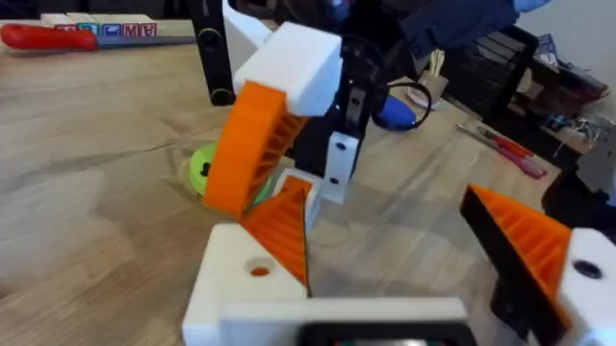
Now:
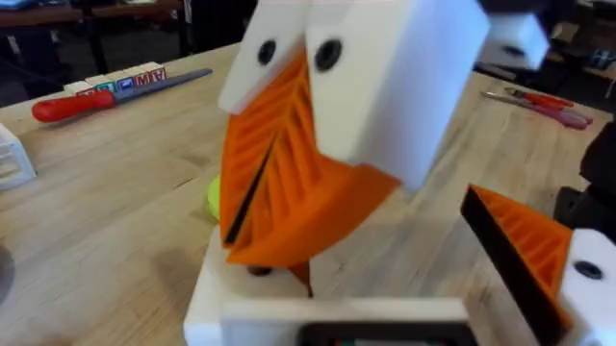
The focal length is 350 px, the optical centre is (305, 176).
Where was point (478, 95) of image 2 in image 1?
[453, 127]
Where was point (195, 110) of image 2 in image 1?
[182, 75]
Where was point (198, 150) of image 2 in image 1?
[180, 117]
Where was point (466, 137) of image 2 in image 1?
[439, 163]
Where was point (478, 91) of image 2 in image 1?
[454, 124]
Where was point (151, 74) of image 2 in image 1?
[141, 27]
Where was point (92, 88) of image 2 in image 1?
[74, 25]
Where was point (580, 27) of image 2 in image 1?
[544, 88]
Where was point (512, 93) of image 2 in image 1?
[483, 133]
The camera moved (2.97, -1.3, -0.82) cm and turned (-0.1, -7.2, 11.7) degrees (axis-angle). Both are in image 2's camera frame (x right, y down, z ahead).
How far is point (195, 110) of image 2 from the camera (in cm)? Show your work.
In image 1: (182, 75)
Lens distortion: small
Corrected for the turn = (182, 75) rotated by (0.1, 7.2, -11.7) degrees = (212, 100)
Parallax in x = 212 - 195 = 17 px
Pixels from centre = 212 - 305 = -93 px
Depth = (focal length * move right - pixels from centre * move ahead) / parallax = (350 * 2.97 - (-93) * (-0.82)) / 17 = (1039.5 - 76.26) / 17 = 963.24 / 17 = 56.7 cm
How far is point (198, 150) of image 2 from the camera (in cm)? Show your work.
In image 1: (180, 117)
Lens distortion: small
Corrected for the turn = (180, 117) rotated by (0.1, 7.2, -11.7) degrees = (218, 140)
Parallax in x = 218 - 198 = 20 px
Pixels from centre = 218 - 305 = -87 px
Depth = (focal length * move right - pixels from centre * move ahead) / parallax = (350 * 2.97 - (-87) * (-0.82)) / 20 = (1039.5 - 71.34) / 20 = 968.16 / 20 = 48.4 cm
